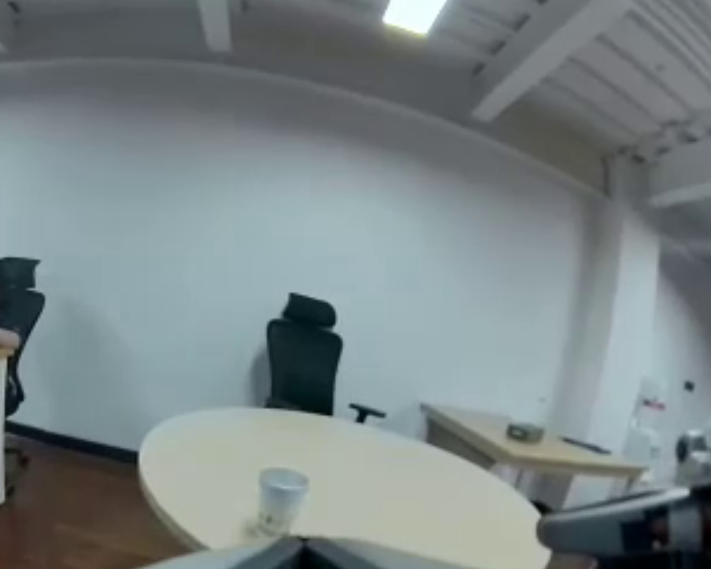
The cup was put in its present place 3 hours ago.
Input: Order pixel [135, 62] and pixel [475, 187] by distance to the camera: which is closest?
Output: pixel [135, 62]
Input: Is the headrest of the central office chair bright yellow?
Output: No, the headrest is black.
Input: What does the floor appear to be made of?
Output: The floor appears to be made of brown wood or a wood-look material.
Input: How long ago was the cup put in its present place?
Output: The cup was put there 3 hours ago.
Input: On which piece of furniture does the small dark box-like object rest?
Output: On the rectangular desk at right.
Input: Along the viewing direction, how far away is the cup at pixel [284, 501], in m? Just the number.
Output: 0.41
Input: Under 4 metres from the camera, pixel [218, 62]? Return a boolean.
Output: true
